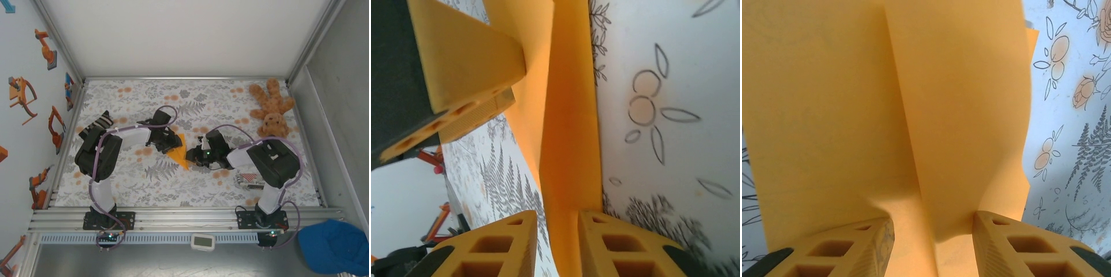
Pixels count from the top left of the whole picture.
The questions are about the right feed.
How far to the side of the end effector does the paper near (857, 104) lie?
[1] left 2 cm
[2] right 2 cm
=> [1]
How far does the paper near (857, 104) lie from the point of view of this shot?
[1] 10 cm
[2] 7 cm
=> [2]
